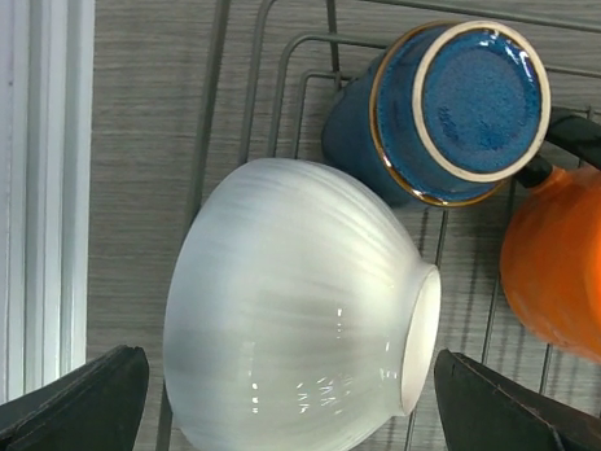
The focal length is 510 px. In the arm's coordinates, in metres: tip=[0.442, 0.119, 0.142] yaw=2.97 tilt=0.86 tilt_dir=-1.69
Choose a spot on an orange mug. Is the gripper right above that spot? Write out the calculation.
Orange mug: pixel (586, 283)
Going straight down, the gripper lands at: (290, 360)
Offset right in the picture ≈ 0.096 m
Offset up in the picture ≈ 0.023 m
Picture right, in the arm's axes = (cos(yaw), sin(yaw)) = (cos(2.97), sin(2.97)) = (-0.985, 0.171)
Picture up, in the arm's axes = (-sin(yaw), cos(yaw)) = (-0.171, -0.985)
Move = offset right * picture right + offset up * picture up = 0.096 * (-0.985, 0.171) + 0.023 * (-0.171, -0.985) = (-0.098, -0.006) m
Target = tip + move = (0.442, 0.119) + (-0.098, -0.006) = (0.344, 0.113) m
Distance to move = sqrt((-0.098)^2 + (-0.006)^2) = 0.098 m
Lined up (within 0.02 m)? 0.098 >= 0.02, so no
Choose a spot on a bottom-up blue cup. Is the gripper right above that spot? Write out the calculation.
Bottom-up blue cup: pixel (463, 95)
Going straight down, the gripper lands at: (290, 360)
Offset right in the picture ≈ 0.055 m
Offset up in the picture ≈ 0.083 m
Picture right, in the arm's axes = (cos(yaw), sin(yaw)) = (cos(2.97), sin(2.97)) = (-0.985, 0.171)
Picture up, in the arm's axes = (-sin(yaw), cos(yaw)) = (-0.171, -0.985)
Move = offset right * picture right + offset up * picture up = 0.055 * (-0.985, 0.171) + 0.083 * (-0.171, -0.985) = (-0.068, -0.072) m
Target = tip + move = (0.442, 0.119) + (-0.068, -0.072) = (0.374, 0.047) m
Distance to move = sqrt((-0.068)^2 + (-0.072)^2) = 0.099 m
Lined up (within 0.02 m)? 0.099 >= 0.02, so no
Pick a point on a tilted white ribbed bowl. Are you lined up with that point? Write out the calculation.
Tilted white ribbed bowl: pixel (288, 335)
Going straight down, the gripper lands at: (290, 360)
Offset right in the picture ≈ 0.000 m
Offset up in the picture ≈ 0.007 m
Picture right, in the arm's axes = (cos(yaw), sin(yaw)) = (cos(2.97), sin(2.97)) = (-0.985, 0.171)
Picture up, in the arm's axes = (-sin(yaw), cos(yaw)) = (-0.171, -0.985)
Move = offset right * picture right + offset up * picture up = 0.000 * (-0.985, 0.171) + 0.007 * (-0.171, -0.985) = (-0.001, -0.007) m
Target = tip + move = (0.442, 0.119) + (-0.001, -0.007) = (0.441, 0.112) m
Distance to move = sqrt((-0.001)^2 + (-0.007)^2) = 0.007 m
Lined up (within 0.02 m)? 0.007 < 0.02, so yes
